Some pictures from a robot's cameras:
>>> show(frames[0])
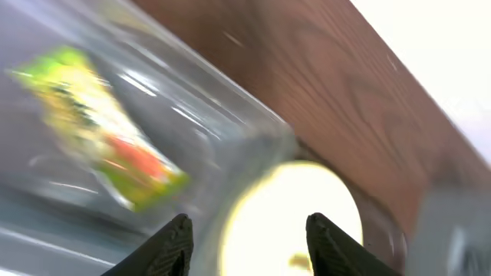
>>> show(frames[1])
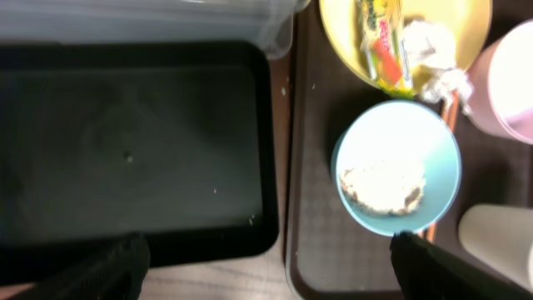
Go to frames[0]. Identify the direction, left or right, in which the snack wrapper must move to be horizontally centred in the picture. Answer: right
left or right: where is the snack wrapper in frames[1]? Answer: right
